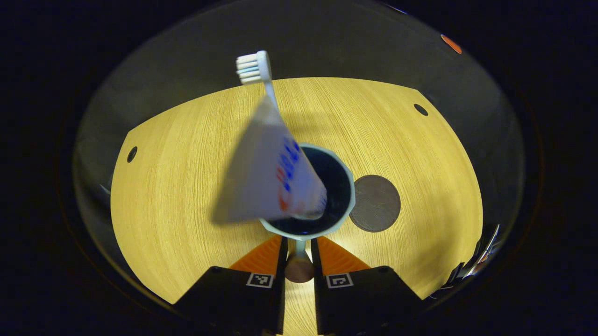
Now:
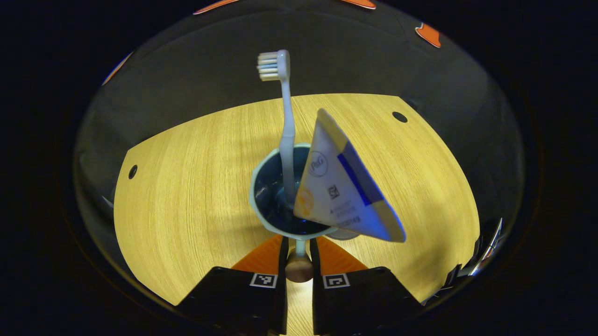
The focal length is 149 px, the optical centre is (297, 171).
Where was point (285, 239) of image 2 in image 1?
on the gripper
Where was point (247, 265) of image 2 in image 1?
on the gripper
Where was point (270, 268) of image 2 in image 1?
on the gripper
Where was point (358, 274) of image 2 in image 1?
on the gripper
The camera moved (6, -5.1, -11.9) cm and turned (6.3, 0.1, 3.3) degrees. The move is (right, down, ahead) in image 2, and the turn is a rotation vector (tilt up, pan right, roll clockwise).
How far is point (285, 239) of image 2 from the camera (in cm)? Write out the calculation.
In image 1: it moves with the camera, so can't triangulate
Depth by eye ~ 11.7 cm
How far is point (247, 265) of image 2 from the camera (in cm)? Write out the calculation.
In image 1: it moves with the camera, so can't triangulate
Depth by eye ~ 7.7 cm
